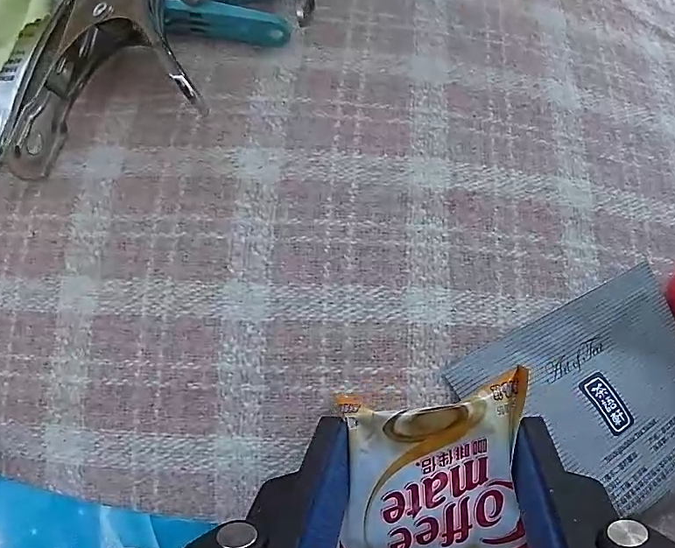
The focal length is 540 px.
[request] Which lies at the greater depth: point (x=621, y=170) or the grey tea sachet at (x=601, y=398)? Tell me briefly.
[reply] Point (x=621, y=170), I'd say.
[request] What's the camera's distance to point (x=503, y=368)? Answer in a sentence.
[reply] It's about 0.14m away.
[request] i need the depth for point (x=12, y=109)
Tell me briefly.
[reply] About 0.14m.
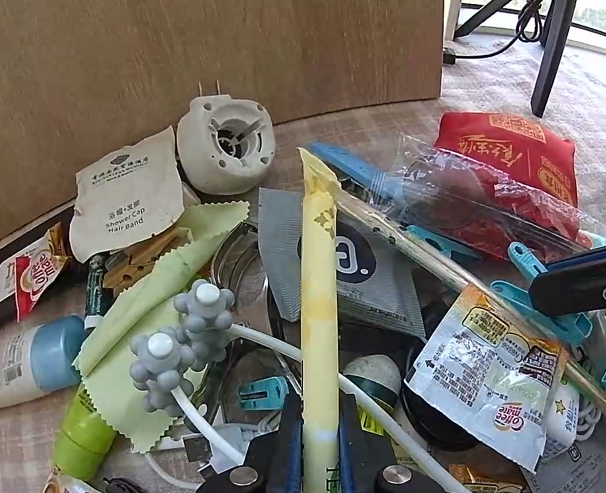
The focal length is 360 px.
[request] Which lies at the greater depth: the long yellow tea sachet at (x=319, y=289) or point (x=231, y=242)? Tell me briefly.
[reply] Point (x=231, y=242), I'd say.
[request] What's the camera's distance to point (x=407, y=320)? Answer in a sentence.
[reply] It's about 0.14m away.
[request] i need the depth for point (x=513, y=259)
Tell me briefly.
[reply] About 0.14m.
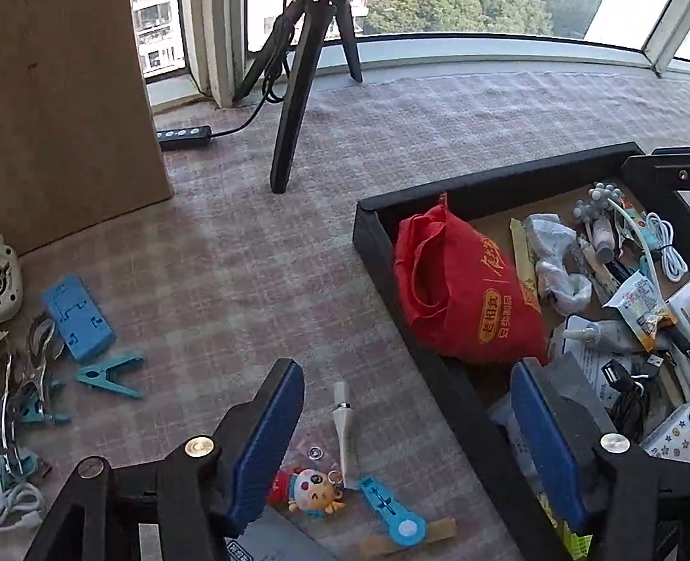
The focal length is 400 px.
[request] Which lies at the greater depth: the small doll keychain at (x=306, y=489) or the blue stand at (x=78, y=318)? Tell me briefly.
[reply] The blue stand, I'd say.
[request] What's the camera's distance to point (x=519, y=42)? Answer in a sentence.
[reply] It's about 0.51m away.
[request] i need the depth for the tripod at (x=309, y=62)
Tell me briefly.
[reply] About 0.28m.
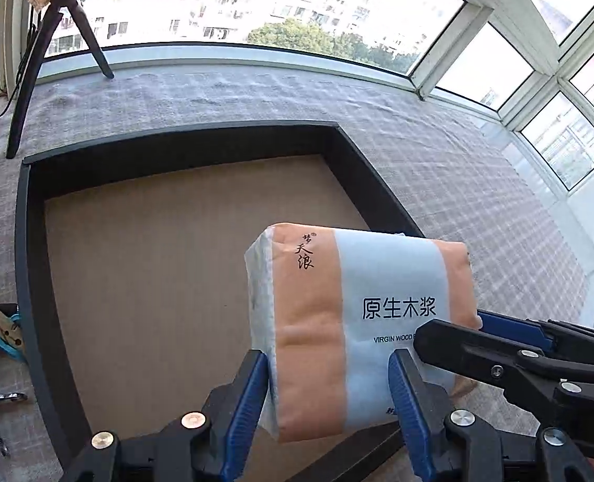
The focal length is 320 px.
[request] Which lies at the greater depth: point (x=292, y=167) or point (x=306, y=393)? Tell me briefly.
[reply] Point (x=292, y=167), I'd say.
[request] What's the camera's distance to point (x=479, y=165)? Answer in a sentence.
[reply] It's about 0.65m away.
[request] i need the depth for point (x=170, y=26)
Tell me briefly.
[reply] About 0.40m.
